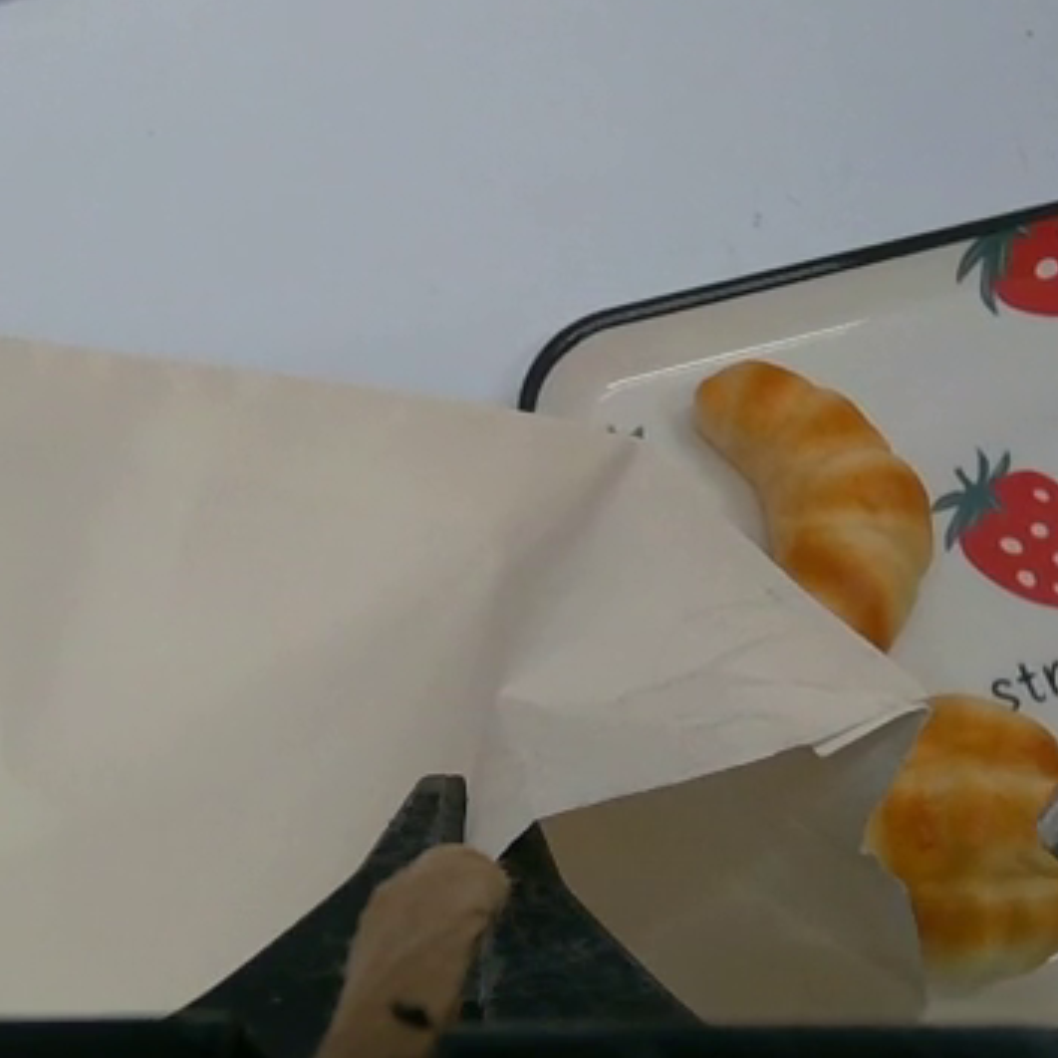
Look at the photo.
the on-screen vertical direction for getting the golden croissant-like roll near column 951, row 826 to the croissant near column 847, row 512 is up
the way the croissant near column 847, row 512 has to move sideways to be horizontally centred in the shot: left.
